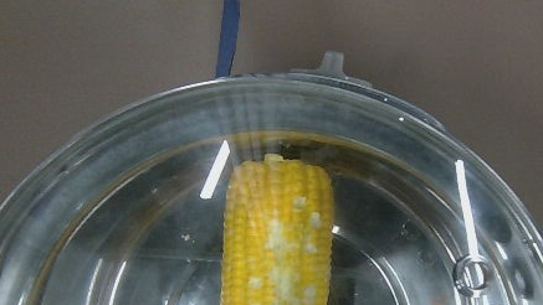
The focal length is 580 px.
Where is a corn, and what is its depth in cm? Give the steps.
Position in the image: (280, 200)
Edge pixels: (224, 243), (331, 250)
Apparent size = √((331 - 224)² + (250 - 243)²) = 107 px
True size ≈ 4.9 cm
Depth = focal length × true size / apparent size = 580 × 4.9 / 107 = 26.6 cm
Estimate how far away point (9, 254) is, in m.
0.214
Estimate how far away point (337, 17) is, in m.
0.354
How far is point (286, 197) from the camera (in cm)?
25.4
